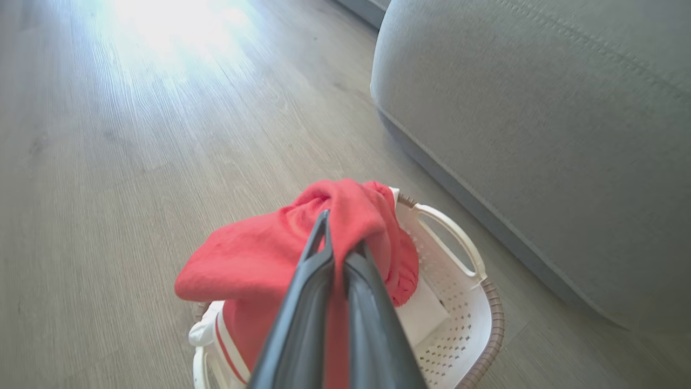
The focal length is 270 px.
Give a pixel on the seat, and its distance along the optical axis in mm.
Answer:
[540,135], 281 mm

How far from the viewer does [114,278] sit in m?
0.432

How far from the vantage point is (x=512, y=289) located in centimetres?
43.7

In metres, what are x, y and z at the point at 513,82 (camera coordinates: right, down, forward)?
(0.186, -0.114, 0.283)

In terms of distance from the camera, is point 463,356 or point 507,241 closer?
point 463,356

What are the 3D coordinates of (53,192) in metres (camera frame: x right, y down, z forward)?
(-0.605, 0.011, 0.522)

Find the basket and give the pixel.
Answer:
(469, 319)

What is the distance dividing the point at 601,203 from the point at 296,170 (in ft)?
1.555

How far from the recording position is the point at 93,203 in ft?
1.668

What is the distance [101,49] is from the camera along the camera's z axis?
31.82 inches

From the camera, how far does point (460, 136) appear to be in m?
0.368

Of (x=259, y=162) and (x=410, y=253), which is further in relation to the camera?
(x=259, y=162)

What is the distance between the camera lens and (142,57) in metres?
0.780

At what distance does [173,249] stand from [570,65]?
0.606 metres

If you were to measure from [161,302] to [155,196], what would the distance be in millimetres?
212

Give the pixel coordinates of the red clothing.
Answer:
[254, 260]

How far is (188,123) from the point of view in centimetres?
62.9

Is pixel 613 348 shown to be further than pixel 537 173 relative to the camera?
Yes

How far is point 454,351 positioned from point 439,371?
27mm

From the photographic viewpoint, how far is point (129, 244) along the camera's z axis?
46.5 cm
